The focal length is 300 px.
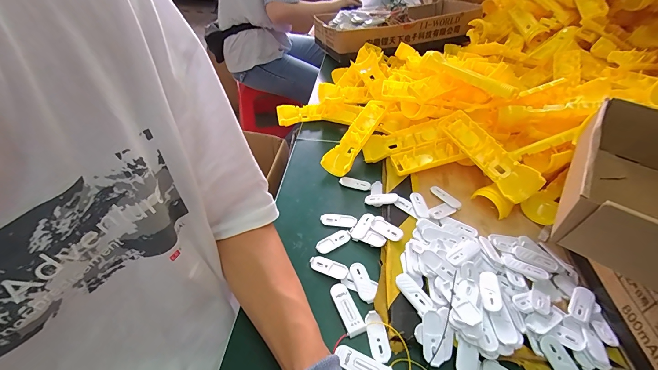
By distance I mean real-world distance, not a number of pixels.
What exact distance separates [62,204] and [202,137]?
111 mm

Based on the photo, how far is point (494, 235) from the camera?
0.387 meters

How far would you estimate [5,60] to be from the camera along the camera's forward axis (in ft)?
0.513

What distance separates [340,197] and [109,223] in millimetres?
294

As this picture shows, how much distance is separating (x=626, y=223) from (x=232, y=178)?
1.103 feet

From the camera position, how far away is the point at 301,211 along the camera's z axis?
1.457ft

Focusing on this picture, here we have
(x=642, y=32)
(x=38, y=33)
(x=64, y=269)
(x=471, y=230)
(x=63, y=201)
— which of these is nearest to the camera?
(x=38, y=33)

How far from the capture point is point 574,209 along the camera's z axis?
258 millimetres

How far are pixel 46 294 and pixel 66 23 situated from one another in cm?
19.0

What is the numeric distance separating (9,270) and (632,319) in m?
0.503

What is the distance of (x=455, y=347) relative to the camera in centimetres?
29.8

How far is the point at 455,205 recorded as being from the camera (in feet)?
1.401

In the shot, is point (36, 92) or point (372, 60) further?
point (372, 60)

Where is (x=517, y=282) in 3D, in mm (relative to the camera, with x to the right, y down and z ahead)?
(211, 109, 337)

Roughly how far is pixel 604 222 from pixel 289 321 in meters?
0.273

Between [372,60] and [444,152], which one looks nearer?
[444,152]

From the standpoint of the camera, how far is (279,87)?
1.234 m

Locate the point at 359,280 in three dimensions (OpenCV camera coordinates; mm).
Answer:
(36, 114, 360)

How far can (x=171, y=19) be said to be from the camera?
23.3 cm

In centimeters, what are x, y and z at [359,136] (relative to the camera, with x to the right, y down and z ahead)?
(5.2, -8.2, 50.8)

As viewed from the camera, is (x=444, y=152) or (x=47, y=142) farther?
(x=444, y=152)

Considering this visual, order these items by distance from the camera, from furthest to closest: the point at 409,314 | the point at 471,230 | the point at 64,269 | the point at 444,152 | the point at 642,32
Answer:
the point at 642,32 > the point at 444,152 > the point at 471,230 > the point at 409,314 > the point at 64,269

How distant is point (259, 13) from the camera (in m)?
1.079
